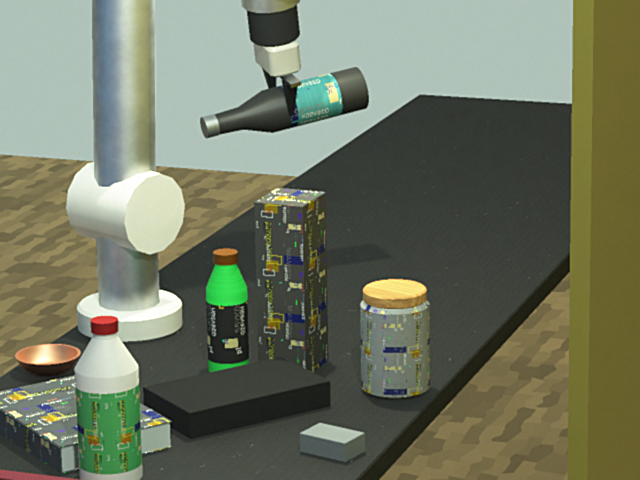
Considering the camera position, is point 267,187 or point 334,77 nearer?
point 334,77

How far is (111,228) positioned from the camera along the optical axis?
3052mm

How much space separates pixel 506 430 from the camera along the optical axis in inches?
212.74

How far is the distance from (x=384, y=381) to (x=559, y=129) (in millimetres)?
1432

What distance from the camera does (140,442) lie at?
2.620 metres

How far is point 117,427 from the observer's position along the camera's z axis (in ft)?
8.488

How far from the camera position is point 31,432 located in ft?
8.839

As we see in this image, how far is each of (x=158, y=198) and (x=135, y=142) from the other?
78 millimetres

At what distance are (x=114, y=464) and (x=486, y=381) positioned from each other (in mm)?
3192

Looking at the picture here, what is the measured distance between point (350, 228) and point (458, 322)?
48.7 cm

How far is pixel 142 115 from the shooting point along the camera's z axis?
304.0 cm

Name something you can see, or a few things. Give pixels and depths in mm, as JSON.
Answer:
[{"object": "bowl", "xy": [48, 359], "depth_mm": 3003}, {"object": "bottle", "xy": [108, 407], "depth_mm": 2579}]

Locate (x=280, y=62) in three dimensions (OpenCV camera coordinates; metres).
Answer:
(-0.053, -0.237, 3.212)

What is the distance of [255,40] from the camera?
3213 mm

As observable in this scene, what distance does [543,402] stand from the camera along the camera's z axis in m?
5.578

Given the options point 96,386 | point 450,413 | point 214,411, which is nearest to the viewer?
point 96,386

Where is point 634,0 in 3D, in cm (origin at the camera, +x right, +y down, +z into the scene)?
(31.6, -24.0, 241.2)

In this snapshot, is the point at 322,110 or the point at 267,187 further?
the point at 267,187
